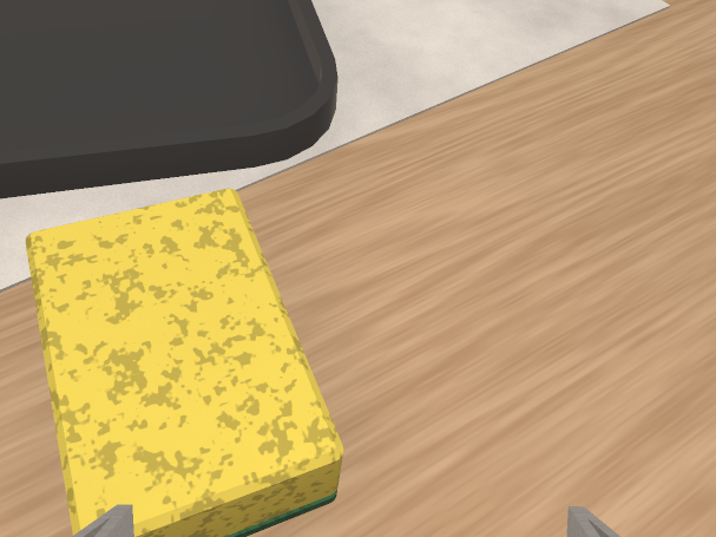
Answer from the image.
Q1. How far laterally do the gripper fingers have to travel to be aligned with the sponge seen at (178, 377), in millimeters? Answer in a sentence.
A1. Relative to the jaws, the side-to-side position of the sponge seen at (178, 377) is 44 mm left.

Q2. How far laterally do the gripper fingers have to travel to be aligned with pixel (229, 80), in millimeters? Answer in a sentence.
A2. Relative to the jaws, the side-to-side position of pixel (229, 80) is 57 mm left.

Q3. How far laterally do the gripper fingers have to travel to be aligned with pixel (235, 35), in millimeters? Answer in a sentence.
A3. Relative to the jaws, the side-to-side position of pixel (235, 35) is 59 mm left.

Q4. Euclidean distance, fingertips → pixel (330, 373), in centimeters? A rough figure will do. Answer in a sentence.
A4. From the fingertips, the distance to pixel (330, 373) comes to 8 cm.

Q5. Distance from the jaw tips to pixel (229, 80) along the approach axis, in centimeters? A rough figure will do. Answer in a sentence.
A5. The remaining forward travel before the fingers are even with pixel (229, 80) is 17 cm.

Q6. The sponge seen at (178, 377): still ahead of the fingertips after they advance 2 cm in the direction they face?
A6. Yes.

